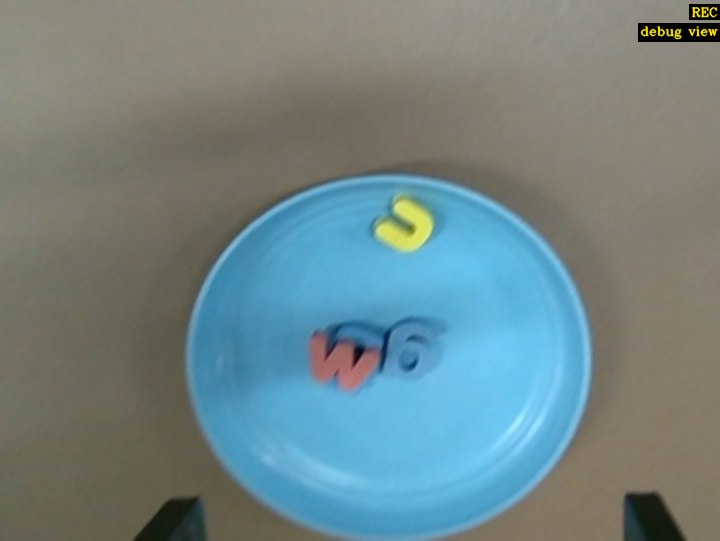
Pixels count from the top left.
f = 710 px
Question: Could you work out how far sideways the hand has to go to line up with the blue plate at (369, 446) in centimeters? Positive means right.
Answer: -3.8

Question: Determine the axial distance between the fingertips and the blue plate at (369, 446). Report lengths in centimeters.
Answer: 21.2

